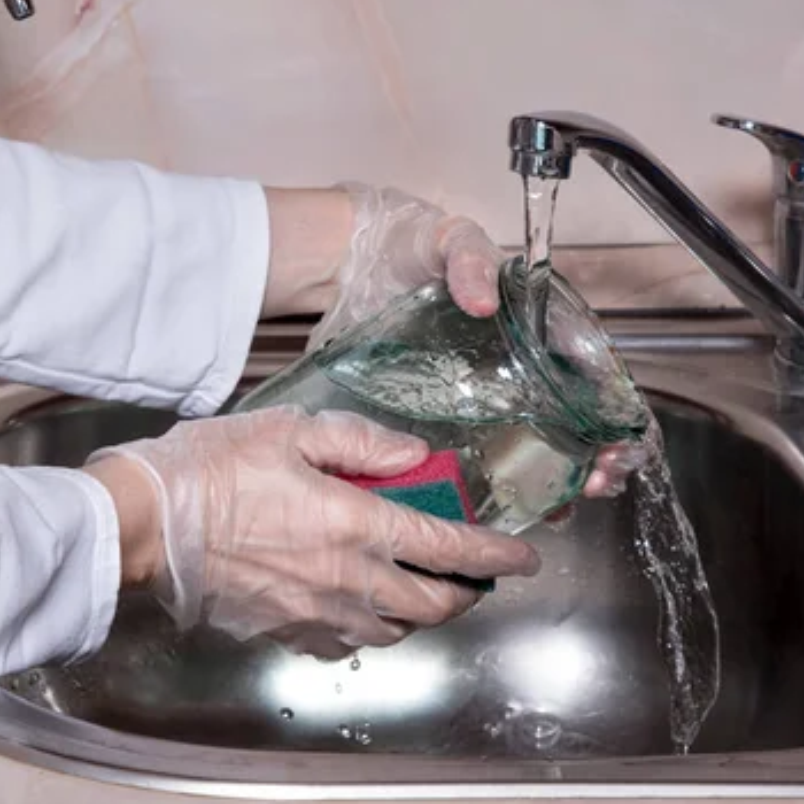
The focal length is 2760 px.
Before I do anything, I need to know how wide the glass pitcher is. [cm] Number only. 10.8
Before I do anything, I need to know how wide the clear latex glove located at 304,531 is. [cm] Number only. 9.5
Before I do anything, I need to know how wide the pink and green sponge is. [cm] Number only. 5.8
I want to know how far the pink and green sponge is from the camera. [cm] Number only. 111.2
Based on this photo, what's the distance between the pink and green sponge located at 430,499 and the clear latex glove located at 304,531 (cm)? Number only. 5.3
